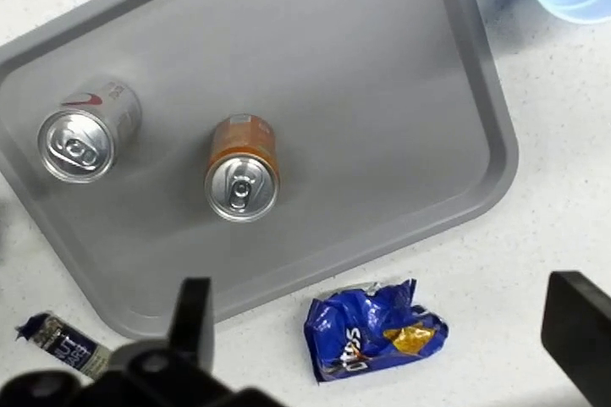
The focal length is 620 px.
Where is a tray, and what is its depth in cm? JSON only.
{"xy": [375, 59], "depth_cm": 51.5}
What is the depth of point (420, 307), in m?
0.582
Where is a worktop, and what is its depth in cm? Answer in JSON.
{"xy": [596, 211], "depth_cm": 57.9}
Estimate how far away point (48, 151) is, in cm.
43.6
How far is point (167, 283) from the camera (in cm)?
60.1
